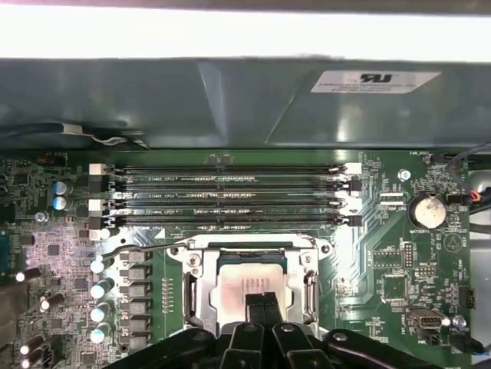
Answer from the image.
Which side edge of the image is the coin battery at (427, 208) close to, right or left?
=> right
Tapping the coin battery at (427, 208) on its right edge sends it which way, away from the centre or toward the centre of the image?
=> toward the centre
